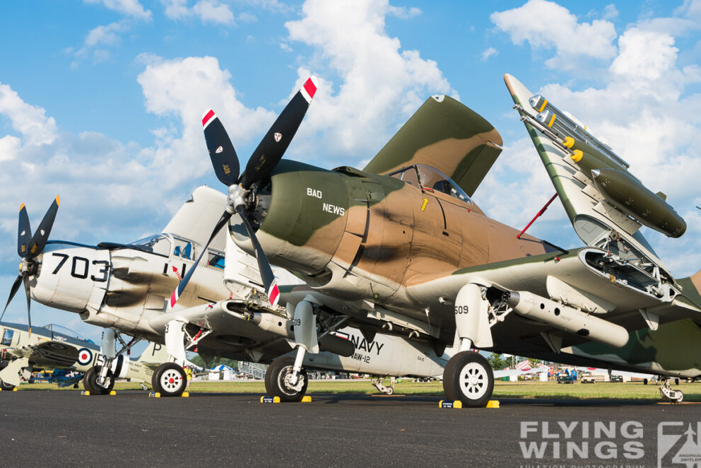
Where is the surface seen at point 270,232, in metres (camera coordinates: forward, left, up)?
(9.02, 1.21, 0.02)

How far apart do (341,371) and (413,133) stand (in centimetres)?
772

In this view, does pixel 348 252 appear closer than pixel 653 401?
Yes

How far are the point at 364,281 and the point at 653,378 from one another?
69.4 meters

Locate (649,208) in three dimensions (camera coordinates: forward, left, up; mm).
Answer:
(9613, -4809, 404)

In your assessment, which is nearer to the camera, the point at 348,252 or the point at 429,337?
the point at 348,252

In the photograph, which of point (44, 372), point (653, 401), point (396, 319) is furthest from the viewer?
point (44, 372)

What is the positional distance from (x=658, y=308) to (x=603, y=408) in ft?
6.73

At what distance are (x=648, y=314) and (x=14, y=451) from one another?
9.92 metres

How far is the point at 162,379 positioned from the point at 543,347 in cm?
1012

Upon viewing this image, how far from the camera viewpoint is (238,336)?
1789cm

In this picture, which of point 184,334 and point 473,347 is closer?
point 473,347

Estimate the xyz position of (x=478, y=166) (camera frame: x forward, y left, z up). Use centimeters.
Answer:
(1680, -360, 189)

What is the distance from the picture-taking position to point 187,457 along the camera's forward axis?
3.98m

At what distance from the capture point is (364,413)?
8.43 m

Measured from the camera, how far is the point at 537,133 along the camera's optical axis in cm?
1068

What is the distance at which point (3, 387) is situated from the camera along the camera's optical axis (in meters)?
29.6

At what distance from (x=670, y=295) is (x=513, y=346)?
370cm

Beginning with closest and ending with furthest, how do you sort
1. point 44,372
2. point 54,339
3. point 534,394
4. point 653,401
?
1. point 653,401
2. point 534,394
3. point 54,339
4. point 44,372

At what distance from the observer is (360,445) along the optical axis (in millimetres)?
4605

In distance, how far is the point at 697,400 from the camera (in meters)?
15.7

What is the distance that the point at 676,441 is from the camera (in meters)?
4.69

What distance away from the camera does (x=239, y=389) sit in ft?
110
